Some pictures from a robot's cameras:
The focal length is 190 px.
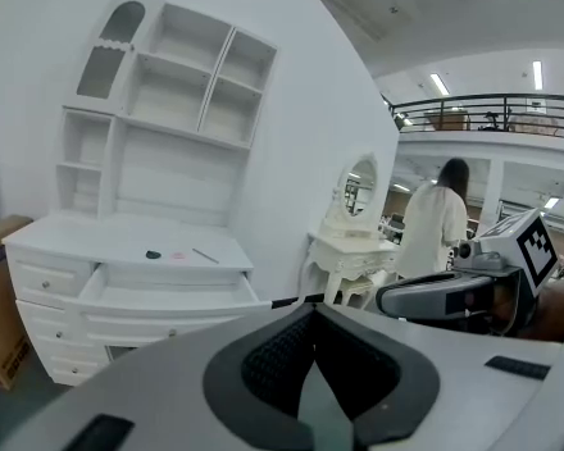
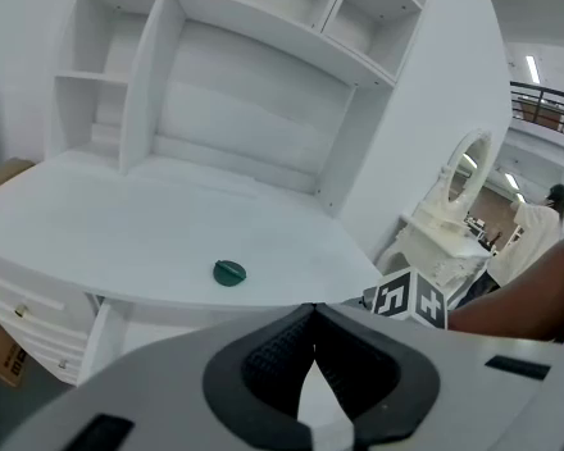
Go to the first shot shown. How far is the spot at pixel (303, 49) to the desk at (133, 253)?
Approx. 1.68 m.
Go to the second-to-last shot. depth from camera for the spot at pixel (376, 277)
Approx. 1.63 m.
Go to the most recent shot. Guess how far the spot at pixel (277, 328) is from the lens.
Approx. 0.08 m.
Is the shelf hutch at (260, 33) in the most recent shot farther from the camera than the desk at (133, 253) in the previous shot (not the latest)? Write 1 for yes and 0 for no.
0
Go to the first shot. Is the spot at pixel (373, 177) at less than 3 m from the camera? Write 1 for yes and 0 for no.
1
